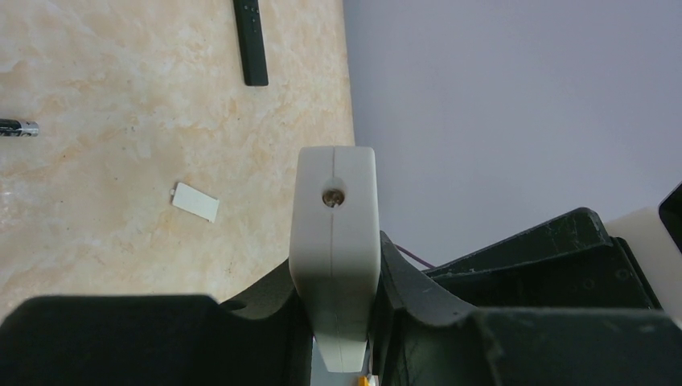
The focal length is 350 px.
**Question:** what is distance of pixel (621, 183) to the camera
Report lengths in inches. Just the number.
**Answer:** 27.9

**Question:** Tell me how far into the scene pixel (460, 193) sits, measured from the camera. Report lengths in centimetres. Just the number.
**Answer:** 82.6

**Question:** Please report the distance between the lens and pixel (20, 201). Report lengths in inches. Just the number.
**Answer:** 8.7

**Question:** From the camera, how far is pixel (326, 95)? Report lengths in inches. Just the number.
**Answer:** 26.4

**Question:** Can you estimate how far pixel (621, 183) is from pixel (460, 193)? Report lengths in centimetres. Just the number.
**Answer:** 31.9

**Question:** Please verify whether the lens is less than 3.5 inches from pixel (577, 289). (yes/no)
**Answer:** no

